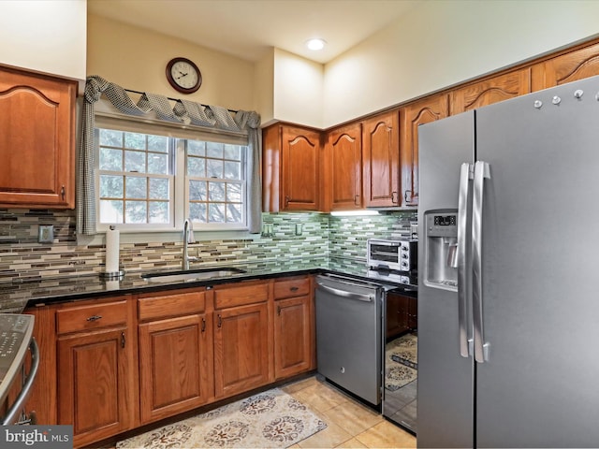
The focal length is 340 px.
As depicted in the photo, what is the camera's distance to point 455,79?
2.11 meters

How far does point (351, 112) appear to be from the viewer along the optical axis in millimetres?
2828

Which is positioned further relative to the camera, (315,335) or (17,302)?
(315,335)

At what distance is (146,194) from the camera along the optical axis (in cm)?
267

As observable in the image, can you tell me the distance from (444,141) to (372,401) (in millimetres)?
1716

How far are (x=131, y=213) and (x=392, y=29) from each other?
2392 mm

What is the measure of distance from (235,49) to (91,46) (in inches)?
41.8

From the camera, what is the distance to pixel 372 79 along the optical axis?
2.66 metres

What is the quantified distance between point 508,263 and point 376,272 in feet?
4.30

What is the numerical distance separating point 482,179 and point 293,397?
199 centimetres

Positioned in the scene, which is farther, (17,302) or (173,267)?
(173,267)

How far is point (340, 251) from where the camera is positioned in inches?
134

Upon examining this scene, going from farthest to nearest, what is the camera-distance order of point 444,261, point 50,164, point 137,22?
point 137,22 > point 50,164 > point 444,261

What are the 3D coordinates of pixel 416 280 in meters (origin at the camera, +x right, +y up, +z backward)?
(0.78, -0.37, -2.27)

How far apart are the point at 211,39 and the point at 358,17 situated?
1.16 metres

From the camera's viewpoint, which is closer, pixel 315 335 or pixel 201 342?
pixel 201 342

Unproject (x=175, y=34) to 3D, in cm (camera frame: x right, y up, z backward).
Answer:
(-96, 148, -264)

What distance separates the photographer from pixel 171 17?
241 cm

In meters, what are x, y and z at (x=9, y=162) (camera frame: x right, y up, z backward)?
(-1.59, 0.34, -1.87)

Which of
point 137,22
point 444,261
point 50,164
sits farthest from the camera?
point 137,22

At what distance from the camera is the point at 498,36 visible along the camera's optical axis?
1908 millimetres

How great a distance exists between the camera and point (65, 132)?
202 cm

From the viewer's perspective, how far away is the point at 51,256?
224 cm
